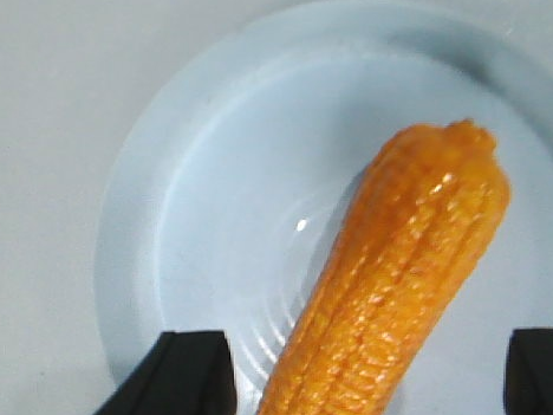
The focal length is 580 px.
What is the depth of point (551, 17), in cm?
18.5
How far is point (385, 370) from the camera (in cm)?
17.4
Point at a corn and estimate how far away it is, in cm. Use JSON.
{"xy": [431, 199], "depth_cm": 15.8}
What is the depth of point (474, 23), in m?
0.188
